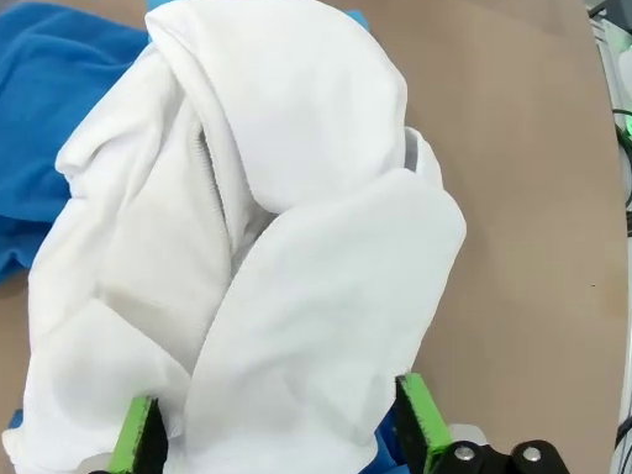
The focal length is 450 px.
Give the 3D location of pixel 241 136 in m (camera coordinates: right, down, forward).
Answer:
(-0.028, -0.038, 0.163)

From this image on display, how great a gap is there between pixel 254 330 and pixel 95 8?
33.5 cm

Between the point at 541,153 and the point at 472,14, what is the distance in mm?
149

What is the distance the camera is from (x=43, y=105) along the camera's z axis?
0.703 feet

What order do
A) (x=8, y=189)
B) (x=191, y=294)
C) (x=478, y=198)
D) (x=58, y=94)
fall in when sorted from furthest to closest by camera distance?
(x=478, y=198) → (x=58, y=94) → (x=8, y=189) → (x=191, y=294)

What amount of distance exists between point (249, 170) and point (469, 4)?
34.2 cm

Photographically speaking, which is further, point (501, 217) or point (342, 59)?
point (501, 217)

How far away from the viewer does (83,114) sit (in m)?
0.222

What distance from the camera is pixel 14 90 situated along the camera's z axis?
0.208 metres

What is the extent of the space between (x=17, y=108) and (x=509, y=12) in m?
0.435

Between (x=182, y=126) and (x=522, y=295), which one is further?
(x=522, y=295)

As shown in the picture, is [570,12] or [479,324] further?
[570,12]

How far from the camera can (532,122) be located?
0.358 meters

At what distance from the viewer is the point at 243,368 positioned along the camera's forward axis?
0.452 ft

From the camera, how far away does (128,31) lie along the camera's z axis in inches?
10.78

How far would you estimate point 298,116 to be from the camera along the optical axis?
16.7cm

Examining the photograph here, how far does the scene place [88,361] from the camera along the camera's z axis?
0.418 ft

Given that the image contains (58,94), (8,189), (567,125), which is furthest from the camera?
(567,125)

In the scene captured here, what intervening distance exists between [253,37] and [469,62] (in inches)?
10.28

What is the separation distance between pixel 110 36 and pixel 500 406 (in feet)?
1.265

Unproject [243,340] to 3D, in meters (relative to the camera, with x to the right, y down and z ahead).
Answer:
(-0.023, 0.033, 0.139)

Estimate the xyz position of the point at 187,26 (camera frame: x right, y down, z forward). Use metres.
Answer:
(-0.051, -0.087, 0.165)

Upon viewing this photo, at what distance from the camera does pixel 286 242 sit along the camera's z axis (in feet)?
0.476
